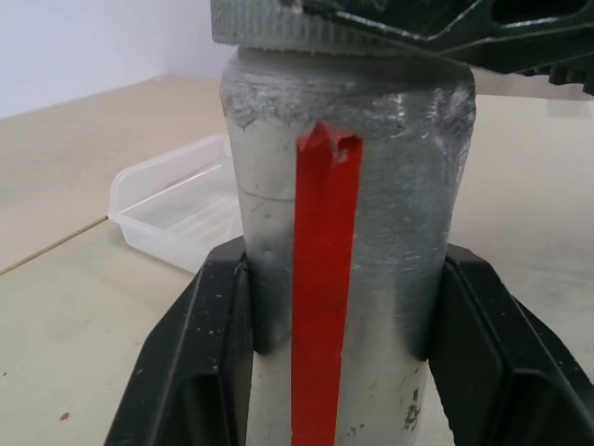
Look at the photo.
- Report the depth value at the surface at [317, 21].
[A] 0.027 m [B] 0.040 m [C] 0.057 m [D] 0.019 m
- C
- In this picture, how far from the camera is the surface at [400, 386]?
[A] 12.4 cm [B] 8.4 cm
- B
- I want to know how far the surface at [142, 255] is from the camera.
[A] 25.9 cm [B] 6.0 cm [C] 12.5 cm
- A
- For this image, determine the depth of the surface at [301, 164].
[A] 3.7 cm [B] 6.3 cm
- B
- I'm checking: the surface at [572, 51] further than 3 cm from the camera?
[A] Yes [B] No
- A
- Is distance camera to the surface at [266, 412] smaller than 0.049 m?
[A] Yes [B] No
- B
